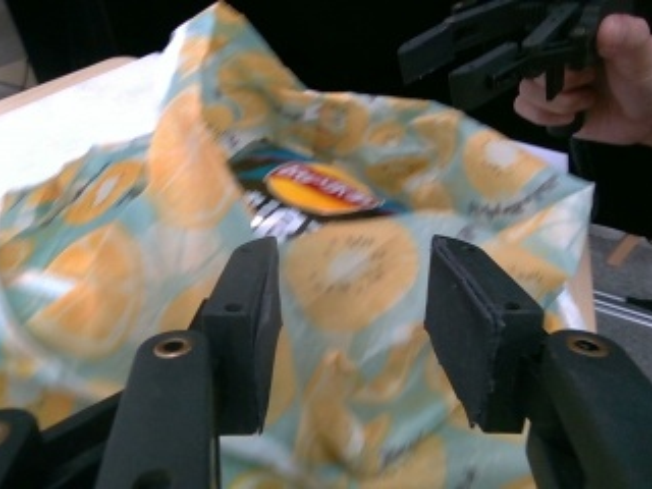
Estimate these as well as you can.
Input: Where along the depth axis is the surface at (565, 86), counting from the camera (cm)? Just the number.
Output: 30.1
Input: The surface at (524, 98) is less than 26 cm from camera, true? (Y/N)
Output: N.
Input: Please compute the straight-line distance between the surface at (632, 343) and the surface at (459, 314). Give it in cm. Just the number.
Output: 135.0
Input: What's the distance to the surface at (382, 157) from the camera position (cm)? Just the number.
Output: 29.7
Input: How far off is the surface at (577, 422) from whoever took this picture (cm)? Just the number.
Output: 5.6
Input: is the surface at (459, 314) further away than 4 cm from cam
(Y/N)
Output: Y.
